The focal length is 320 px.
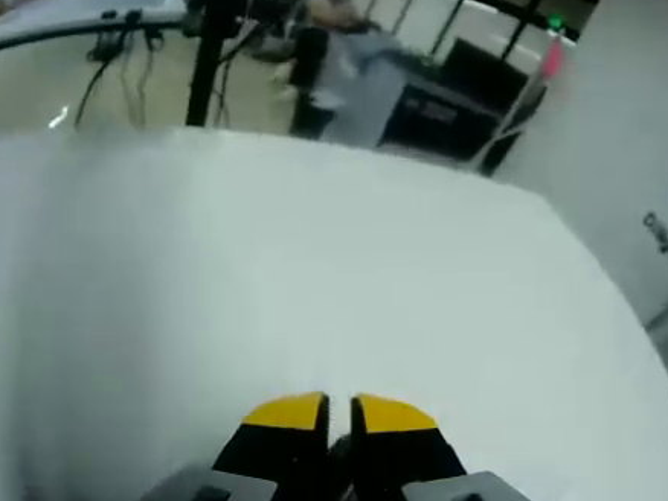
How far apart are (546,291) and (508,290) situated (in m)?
0.093

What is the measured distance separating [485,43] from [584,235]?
2.396 meters

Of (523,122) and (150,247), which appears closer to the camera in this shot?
(150,247)

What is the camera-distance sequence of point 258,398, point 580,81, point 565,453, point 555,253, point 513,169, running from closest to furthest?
point 258,398
point 565,453
point 555,253
point 580,81
point 513,169

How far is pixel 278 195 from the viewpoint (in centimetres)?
27.8

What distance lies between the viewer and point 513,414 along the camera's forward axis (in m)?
0.200

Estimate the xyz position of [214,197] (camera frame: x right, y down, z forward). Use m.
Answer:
(-0.096, -0.043, 0.246)

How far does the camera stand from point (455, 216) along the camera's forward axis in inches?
15.07

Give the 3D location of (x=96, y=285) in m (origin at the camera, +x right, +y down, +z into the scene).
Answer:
(-0.141, 0.021, 0.154)

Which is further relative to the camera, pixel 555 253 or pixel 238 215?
pixel 555 253

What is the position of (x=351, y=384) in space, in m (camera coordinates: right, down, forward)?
(0.010, 0.079, 0.179)

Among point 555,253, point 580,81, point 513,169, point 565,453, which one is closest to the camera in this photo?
point 565,453

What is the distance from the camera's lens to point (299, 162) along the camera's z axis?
33.1cm

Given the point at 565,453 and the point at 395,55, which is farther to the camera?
the point at 395,55

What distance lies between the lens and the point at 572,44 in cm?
149.0

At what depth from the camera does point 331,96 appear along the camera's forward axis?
2.068 metres

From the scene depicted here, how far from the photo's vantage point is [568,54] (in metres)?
1.543

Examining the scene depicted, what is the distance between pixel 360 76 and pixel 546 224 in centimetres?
171.3

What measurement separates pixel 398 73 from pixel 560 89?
125.7 cm

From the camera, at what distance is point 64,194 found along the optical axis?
18.4 centimetres

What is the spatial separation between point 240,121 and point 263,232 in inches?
83.38

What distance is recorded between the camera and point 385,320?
0.224m

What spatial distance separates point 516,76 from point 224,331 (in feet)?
10.537
